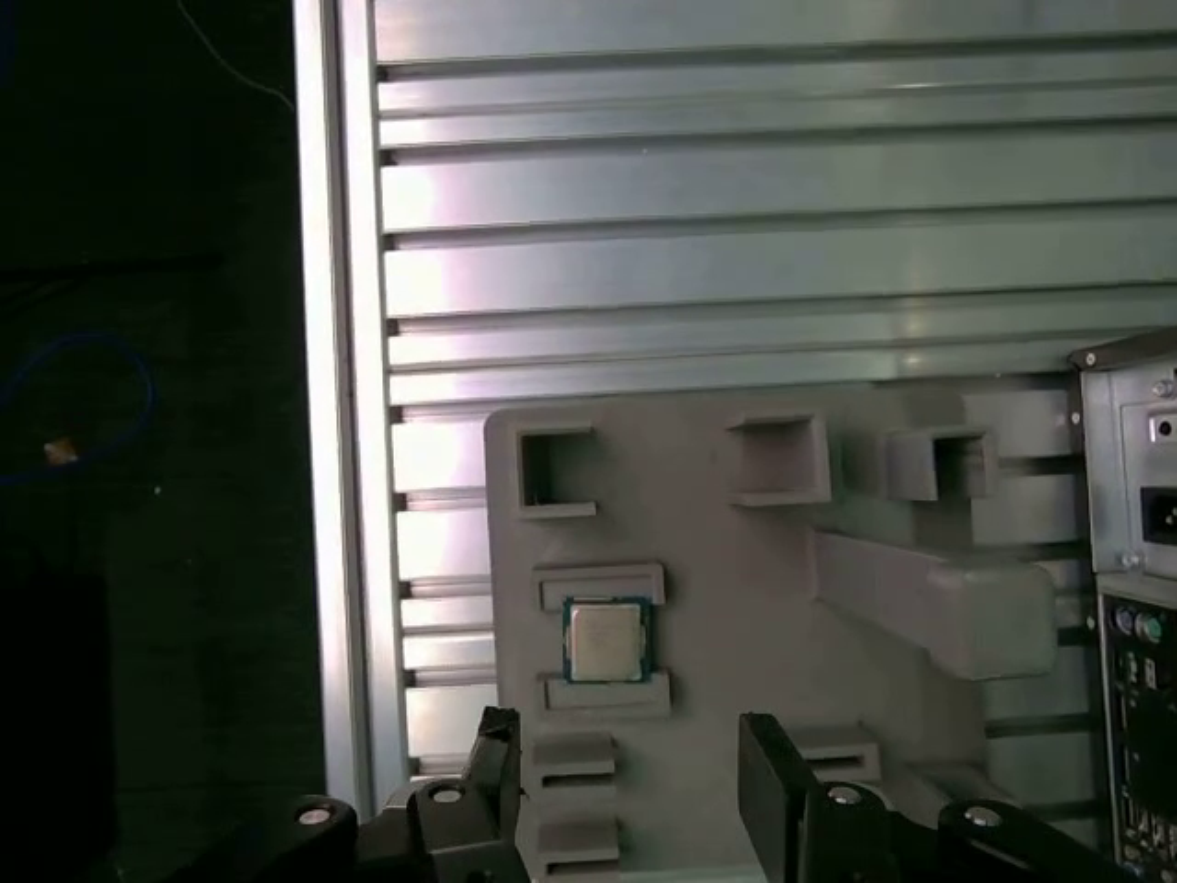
**Question:** To pick up the small square cpu, how wide is it across in millimetres? Just the number.
**Answer:** 37

**Question:** how far away is the small square cpu from the camera in this shot
Answer in millimetres. Just the number.
**Answer:** 310

